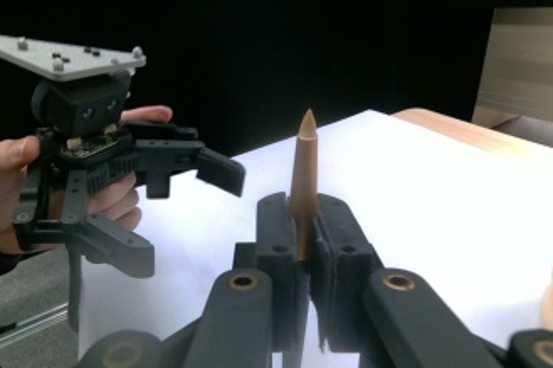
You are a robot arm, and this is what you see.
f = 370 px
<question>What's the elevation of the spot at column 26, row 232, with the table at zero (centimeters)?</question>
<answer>14.7 cm.</answer>
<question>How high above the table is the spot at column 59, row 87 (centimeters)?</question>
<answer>20.0 cm.</answer>
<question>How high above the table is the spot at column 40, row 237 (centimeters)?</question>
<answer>14.2 cm.</answer>
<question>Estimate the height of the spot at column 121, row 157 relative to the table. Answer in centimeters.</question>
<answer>14.8 cm.</answer>
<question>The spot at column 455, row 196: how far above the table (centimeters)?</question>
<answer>0.0 cm.</answer>
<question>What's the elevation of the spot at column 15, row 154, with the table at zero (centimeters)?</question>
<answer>16.9 cm.</answer>
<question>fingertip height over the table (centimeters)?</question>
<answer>16.9 cm.</answer>
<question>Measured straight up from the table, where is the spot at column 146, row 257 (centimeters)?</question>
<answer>12.8 cm.</answer>
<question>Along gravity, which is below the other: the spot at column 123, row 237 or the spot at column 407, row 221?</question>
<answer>The spot at column 407, row 221.</answer>
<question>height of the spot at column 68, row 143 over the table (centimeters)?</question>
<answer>16.7 cm.</answer>
